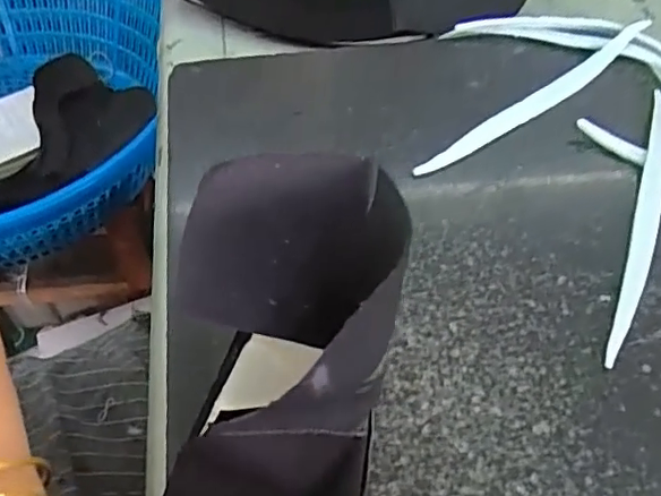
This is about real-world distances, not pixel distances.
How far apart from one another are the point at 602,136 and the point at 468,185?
85 millimetres

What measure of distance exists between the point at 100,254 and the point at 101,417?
54.1 cm

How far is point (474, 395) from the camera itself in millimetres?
271

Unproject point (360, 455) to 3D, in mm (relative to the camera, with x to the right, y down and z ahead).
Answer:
(11, 74, 223)

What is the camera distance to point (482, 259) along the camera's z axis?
1.039 ft

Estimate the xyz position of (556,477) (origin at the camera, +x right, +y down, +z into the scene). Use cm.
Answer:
(8.7, 8.9, 25.0)

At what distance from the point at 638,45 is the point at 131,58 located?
0.711 metres

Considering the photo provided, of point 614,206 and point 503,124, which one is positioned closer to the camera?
point 614,206

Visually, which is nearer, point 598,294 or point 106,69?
point 598,294

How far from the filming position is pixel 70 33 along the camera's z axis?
95.2cm

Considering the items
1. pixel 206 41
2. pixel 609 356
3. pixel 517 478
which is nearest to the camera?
pixel 517 478

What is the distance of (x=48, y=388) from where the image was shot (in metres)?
0.396

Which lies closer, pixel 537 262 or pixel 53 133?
pixel 537 262

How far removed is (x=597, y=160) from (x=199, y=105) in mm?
252

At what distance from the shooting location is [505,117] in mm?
387

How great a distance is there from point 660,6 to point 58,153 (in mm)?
647

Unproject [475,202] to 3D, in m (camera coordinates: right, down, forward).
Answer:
(0.074, -0.023, 0.340)

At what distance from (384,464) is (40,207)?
48.5 cm

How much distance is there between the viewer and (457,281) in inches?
12.17

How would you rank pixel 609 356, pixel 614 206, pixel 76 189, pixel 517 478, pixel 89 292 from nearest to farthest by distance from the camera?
pixel 517 478 < pixel 609 356 < pixel 614 206 < pixel 76 189 < pixel 89 292

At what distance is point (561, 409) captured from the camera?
0.883 feet

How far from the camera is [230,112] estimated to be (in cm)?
44.9

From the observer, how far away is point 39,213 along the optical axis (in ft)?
2.016
